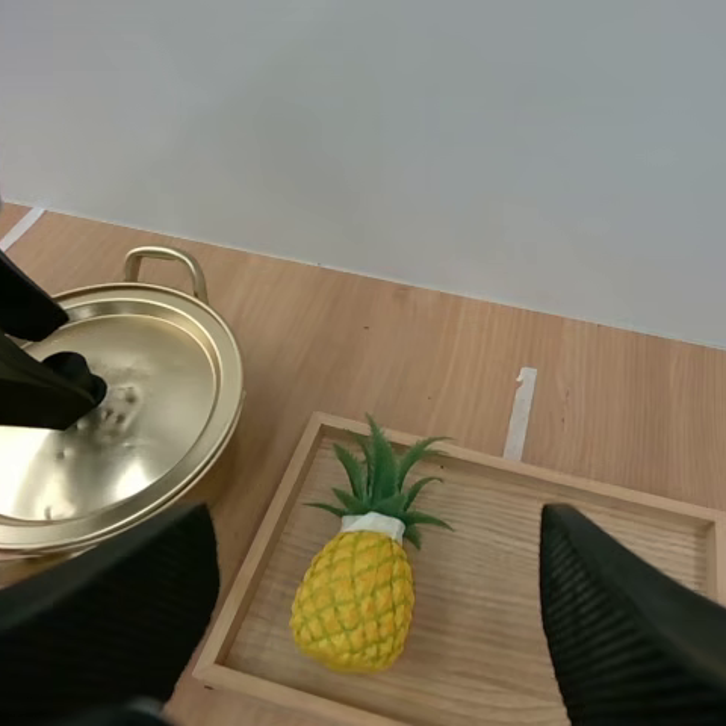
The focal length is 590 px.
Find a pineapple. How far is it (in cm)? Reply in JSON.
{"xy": [354, 596], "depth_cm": 26.8}
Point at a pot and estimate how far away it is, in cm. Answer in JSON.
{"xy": [41, 492], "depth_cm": 28.7}
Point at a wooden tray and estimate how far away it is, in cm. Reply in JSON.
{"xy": [472, 666], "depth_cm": 30.6}
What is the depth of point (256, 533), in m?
0.351
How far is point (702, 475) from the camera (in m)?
0.384
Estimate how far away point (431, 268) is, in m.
0.459
